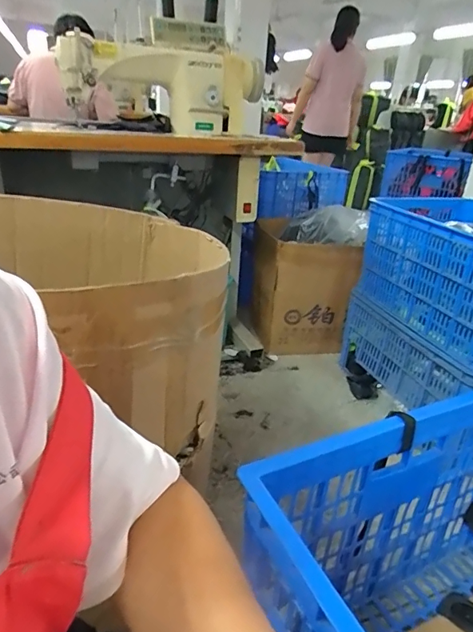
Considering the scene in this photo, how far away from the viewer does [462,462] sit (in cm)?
82.5

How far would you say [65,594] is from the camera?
8.32 inches

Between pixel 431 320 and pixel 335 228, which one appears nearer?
pixel 431 320

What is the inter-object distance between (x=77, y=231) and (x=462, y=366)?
3.119ft

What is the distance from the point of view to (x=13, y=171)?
48.05 inches

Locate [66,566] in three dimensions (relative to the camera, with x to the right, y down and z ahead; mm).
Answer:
(-78, 115, 207)

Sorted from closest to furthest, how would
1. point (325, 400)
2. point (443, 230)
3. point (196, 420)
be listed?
point (196, 420) → point (443, 230) → point (325, 400)

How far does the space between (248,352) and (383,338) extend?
17.28 inches

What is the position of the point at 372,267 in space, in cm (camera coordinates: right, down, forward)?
(42.4, -15.1, 140.3)

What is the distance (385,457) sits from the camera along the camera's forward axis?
0.690 meters

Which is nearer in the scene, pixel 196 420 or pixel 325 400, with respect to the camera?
pixel 196 420

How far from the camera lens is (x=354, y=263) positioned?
1.485 meters

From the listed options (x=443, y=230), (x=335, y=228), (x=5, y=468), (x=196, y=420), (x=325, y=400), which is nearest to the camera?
(x=5, y=468)

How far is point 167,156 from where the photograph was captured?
1299mm

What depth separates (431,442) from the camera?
2.422ft

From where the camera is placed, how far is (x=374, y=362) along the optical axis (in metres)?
1.394

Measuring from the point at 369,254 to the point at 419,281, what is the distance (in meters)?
0.237

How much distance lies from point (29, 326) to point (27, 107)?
7.989ft

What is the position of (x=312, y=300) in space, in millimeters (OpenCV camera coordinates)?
(269, -55, 1589)

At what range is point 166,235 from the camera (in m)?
0.942

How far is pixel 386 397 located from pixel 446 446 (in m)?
0.578

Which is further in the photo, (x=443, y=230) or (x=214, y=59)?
(x=214, y=59)

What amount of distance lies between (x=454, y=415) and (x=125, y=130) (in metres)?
1.100
